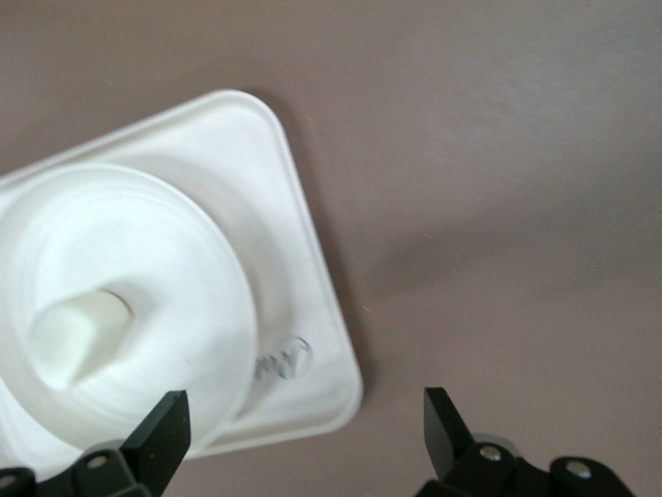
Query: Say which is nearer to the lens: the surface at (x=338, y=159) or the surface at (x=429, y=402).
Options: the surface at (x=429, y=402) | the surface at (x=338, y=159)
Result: the surface at (x=429, y=402)
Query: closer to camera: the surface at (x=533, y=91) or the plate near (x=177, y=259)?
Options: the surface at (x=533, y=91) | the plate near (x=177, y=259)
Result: the surface at (x=533, y=91)
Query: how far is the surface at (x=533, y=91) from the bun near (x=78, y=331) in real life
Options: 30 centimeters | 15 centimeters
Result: 30 centimeters
